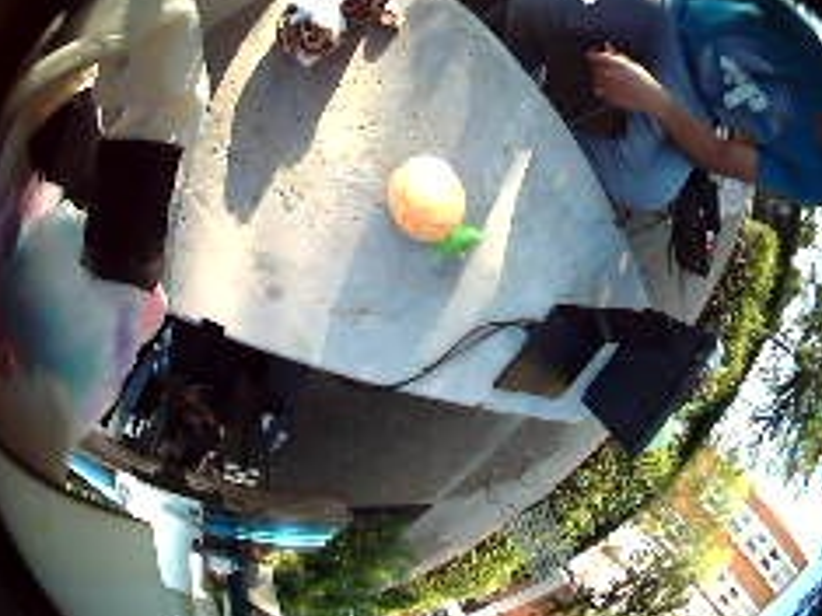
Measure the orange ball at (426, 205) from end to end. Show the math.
Physical size ≈ 9.7 cm
Endpoints: (426, 155), (426, 239)
Size in pixels = 239 - 155 = 84 px
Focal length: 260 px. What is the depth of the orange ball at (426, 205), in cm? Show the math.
Depth = focal length · physical size / size in pixels = 260 · 9.7 / 84 = 30.0 cm
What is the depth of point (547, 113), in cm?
36.4
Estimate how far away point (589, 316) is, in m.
0.521
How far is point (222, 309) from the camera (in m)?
0.313
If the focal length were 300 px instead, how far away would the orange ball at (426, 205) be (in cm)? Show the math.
Depth = focal length · physical size / size in pixels = 300 · 9.7 / 84 = 34.6 cm
